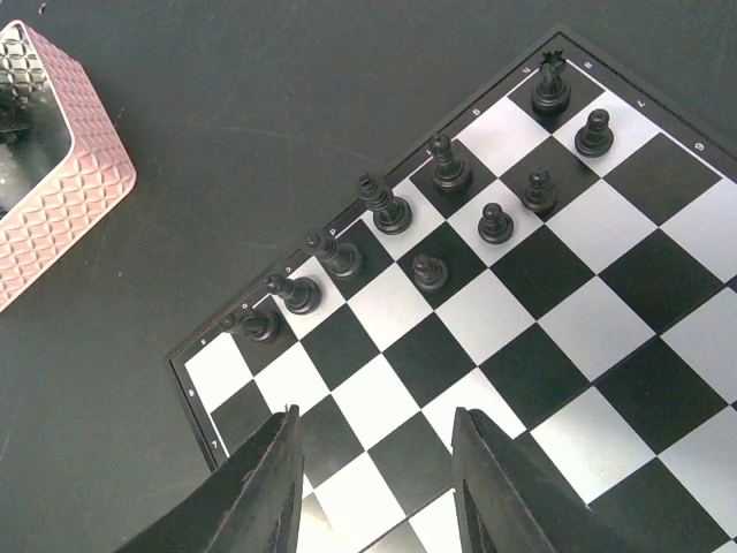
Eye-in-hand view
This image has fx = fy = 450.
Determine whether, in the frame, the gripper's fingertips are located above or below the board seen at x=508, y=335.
Below.
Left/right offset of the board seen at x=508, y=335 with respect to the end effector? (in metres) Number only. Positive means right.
0.058
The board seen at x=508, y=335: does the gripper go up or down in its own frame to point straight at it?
down
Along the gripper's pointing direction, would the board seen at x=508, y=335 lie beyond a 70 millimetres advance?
Yes.
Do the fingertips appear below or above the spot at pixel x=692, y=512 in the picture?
Above.
